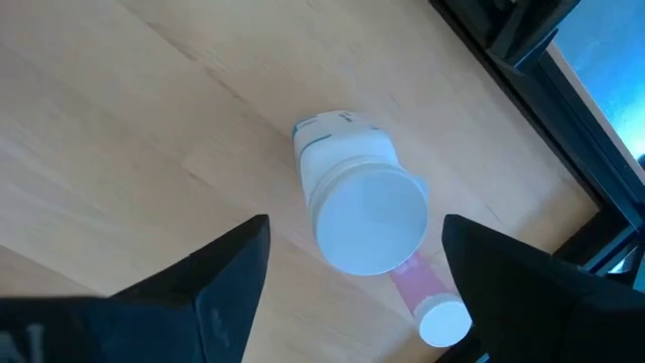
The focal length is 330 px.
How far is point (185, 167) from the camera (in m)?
0.169
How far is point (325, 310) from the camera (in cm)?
21.1
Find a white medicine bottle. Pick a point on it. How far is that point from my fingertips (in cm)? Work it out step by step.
Where the fingertips would meet: at (352, 234), depth ~ 10.9 cm
White medicine bottle: at (352, 192), depth ~ 10.2 cm
Forward = object depth - fingertip depth = 10.2 - 10.9 = -0.7 cm
Right of the fingertips ~ -0.1 cm
Down from the fingertips ~ -1.4 cm
Straight-line distance = sqrt(forward**2 + right**2 + down**2) = sqrt((-0.7)**2 + (-0.1)**2 + (-1.4)**2) = 1.6 cm
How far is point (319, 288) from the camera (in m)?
0.206
